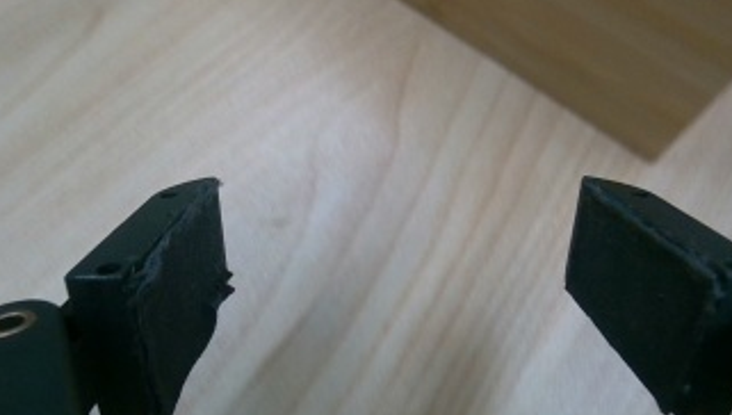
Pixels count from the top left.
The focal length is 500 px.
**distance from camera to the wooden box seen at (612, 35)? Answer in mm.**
133 mm

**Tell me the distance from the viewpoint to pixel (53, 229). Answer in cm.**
13 cm

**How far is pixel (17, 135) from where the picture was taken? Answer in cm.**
15 cm

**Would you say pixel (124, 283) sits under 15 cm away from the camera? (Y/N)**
Y

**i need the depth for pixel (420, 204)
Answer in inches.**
6 in

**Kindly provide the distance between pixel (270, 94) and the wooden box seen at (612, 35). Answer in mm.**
100 mm

